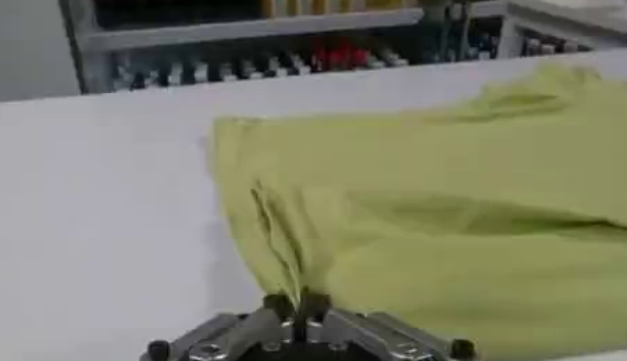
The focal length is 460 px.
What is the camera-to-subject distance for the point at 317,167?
0.365m

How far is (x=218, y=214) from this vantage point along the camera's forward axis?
307 mm

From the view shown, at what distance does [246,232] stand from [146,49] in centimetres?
125.6

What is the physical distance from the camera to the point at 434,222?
30.2 centimetres

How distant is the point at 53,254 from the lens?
26.6cm

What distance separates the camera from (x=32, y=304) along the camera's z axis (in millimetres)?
230

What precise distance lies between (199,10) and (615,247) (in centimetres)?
113.8

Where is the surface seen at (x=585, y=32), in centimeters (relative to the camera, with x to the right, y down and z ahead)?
(53.3, -29.1, 96.0)

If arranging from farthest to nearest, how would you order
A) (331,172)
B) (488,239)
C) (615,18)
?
(615,18) > (331,172) > (488,239)

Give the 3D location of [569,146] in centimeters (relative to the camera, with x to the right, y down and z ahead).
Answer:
(20.8, -2.8, 39.6)

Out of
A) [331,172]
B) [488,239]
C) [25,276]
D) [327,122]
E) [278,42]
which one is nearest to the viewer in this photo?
[25,276]

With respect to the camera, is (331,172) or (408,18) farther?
(408,18)

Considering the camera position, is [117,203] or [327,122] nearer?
[117,203]

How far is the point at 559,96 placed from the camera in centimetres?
48.6

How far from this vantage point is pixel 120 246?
0.902 feet

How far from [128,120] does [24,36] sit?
1.471 meters

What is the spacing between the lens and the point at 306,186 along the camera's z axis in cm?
33.1

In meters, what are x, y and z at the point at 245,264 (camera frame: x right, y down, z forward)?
(-0.040, 0.049, 0.263)

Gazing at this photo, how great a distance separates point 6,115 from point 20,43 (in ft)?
4.565

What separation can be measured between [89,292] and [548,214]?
0.918 feet

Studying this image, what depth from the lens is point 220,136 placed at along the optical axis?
15.90 inches

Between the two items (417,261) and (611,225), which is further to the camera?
(611,225)

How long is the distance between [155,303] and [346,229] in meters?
0.122
